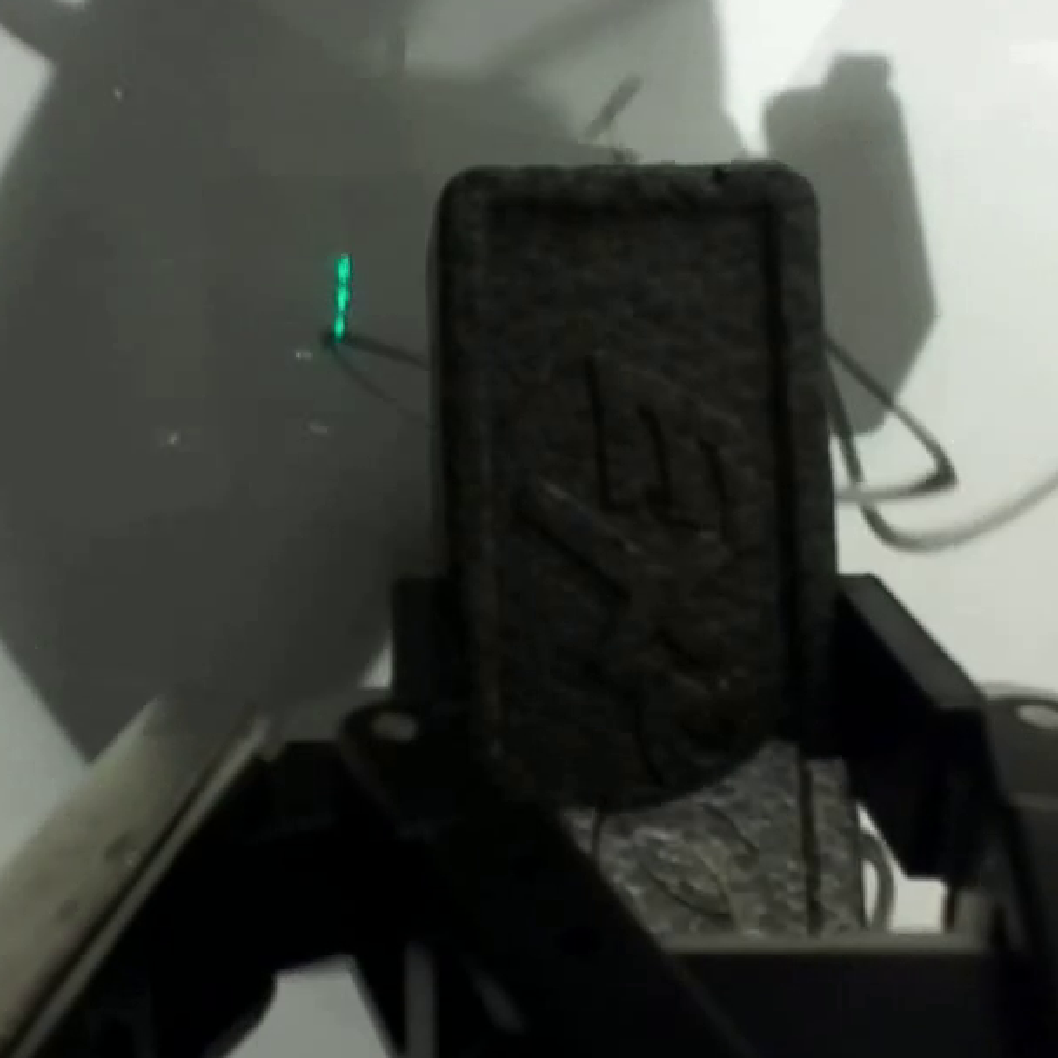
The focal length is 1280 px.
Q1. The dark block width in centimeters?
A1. 4.8 centimetres

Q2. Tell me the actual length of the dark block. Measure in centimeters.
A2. 8.1 centimetres

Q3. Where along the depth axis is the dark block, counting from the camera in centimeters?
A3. 15.9 centimetres

